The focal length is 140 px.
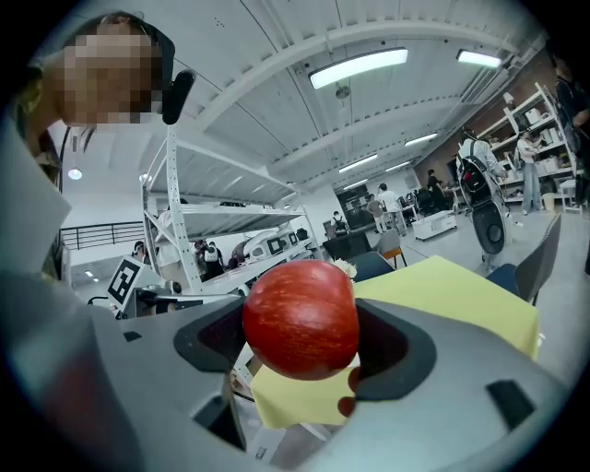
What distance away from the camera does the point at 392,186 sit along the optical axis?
4.301 m

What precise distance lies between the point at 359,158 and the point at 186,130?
4.708 m

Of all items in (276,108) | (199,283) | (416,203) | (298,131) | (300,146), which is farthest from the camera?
(416,203)

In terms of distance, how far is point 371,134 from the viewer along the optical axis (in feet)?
9.445

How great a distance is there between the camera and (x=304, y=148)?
277.9cm

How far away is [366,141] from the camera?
321.5cm

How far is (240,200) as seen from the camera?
184.9cm

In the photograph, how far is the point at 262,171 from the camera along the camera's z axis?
2506 millimetres

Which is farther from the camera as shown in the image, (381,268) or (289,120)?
(289,120)

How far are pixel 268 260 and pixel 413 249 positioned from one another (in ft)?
10.059

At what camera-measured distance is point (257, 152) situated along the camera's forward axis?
2501 millimetres

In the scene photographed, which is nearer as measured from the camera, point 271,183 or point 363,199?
point 271,183

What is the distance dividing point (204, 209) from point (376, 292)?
95.3 centimetres

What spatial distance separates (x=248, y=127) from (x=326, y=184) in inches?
137.94

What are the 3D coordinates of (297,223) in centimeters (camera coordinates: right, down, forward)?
(-6.6, -31.1, 586.1)

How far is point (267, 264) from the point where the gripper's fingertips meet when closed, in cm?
92.6

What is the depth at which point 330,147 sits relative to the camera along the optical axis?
317.4cm

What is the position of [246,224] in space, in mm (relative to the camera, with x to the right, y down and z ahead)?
(-567, -70, 1455)

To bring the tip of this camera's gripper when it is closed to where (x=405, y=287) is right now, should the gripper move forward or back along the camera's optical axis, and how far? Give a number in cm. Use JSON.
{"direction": "forward", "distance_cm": 39.0}

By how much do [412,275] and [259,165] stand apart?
2.768 m

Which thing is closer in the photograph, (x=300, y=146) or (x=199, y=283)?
(x=199, y=283)

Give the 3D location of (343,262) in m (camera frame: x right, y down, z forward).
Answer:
(0.220, 0.155, 0.661)

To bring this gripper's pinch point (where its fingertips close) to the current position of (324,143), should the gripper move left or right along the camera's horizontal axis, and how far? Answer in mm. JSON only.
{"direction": "right", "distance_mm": 559}

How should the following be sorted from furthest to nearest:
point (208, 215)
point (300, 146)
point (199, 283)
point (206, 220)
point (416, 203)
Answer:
point (416, 203) → point (300, 146) → point (206, 220) → point (208, 215) → point (199, 283)

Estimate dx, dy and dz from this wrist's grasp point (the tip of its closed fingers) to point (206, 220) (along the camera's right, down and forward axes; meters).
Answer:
(-0.605, -0.120, 0.711)

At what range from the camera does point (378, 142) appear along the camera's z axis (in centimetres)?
339.2

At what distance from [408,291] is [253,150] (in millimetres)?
2957
